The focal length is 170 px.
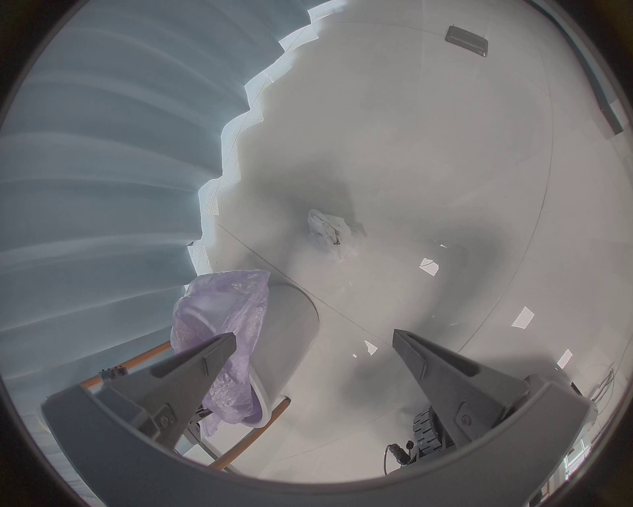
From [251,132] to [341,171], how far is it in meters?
0.297

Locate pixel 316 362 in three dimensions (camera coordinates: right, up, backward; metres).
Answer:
(0.002, -0.283, -0.402)

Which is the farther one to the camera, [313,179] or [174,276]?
[174,276]

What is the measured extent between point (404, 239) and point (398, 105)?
0.265 m

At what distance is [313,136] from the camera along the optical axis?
0.329m

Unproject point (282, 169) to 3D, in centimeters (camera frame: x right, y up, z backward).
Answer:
(-7.8, 19.9, -37.2)

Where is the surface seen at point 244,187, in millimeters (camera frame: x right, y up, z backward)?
(-191, 181, -424)

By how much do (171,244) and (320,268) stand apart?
20.15 inches

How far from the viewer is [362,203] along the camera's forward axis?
1.019 ft

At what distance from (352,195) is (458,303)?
290mm

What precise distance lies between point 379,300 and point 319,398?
37.0 cm

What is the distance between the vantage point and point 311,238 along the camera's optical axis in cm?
35.0

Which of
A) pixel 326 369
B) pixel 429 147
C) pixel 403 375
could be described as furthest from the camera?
pixel 326 369

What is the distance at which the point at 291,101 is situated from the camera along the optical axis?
0.334 metres

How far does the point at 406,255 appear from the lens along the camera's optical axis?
289mm

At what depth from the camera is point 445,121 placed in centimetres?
21.7

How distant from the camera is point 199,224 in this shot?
481 mm

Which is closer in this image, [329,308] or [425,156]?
[425,156]

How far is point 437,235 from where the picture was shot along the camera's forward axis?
26.0 centimetres

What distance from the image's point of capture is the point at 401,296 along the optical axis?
0.300 metres

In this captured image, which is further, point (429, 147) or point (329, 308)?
point (329, 308)

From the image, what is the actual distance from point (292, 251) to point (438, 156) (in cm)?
35.7

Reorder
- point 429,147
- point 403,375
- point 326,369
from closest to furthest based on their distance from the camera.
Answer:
1. point 429,147
2. point 403,375
3. point 326,369
